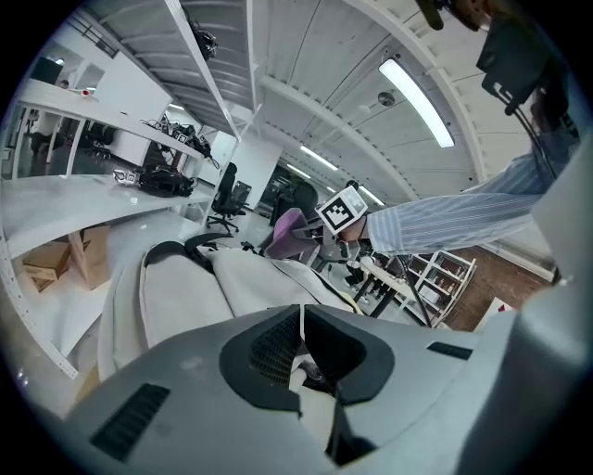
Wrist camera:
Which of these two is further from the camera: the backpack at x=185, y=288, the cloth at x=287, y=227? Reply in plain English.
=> Depth comparison of the backpack at x=185, y=288 and the cloth at x=287, y=227: the farther is the cloth.
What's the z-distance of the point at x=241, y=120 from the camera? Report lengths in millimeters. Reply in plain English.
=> Looking through the camera, the point at x=241, y=120 is about 3242 mm away.
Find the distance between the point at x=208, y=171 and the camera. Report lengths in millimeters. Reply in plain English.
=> The point at x=208, y=171 is at a depth of 4219 mm.
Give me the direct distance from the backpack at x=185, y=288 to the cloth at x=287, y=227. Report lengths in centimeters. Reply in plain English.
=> The segment joining the backpack at x=185, y=288 and the cloth at x=287, y=227 has a length of 29 cm.
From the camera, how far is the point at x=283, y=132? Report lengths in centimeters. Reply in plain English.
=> In camera coordinates, the point at x=283, y=132 has a depth of 371 cm.
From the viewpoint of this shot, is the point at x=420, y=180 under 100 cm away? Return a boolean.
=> False
